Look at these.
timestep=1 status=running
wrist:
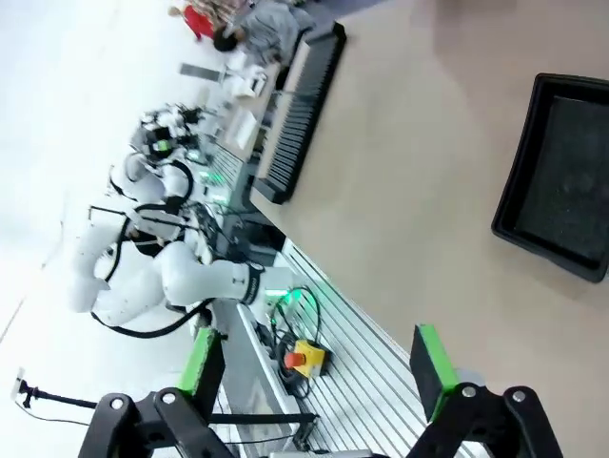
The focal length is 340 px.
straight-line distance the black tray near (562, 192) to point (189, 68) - 2.3m
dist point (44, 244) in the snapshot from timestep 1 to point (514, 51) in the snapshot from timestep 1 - 5.9m
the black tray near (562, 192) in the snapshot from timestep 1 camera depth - 0.3m
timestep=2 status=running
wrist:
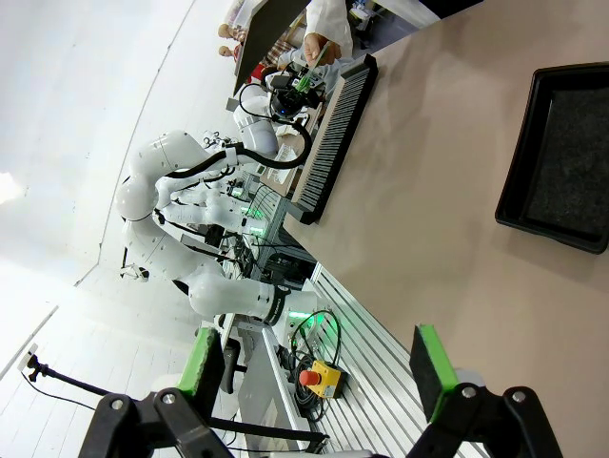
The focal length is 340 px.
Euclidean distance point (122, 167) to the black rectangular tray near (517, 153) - 5.3m
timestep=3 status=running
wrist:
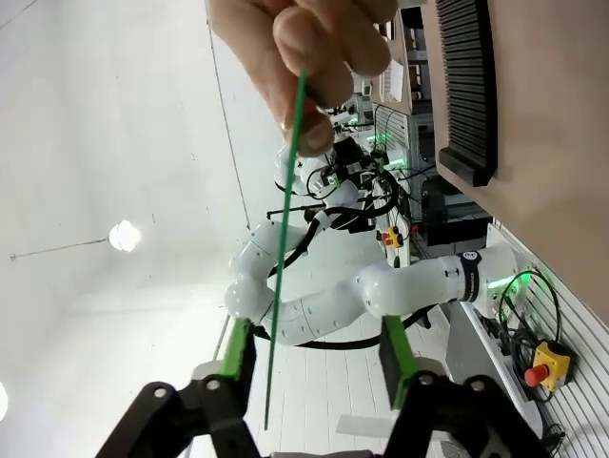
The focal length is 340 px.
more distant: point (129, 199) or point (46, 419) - point (129, 199)
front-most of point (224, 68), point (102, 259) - point (224, 68)
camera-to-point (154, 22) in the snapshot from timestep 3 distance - 4.0m
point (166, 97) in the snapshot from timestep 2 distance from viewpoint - 4.6m
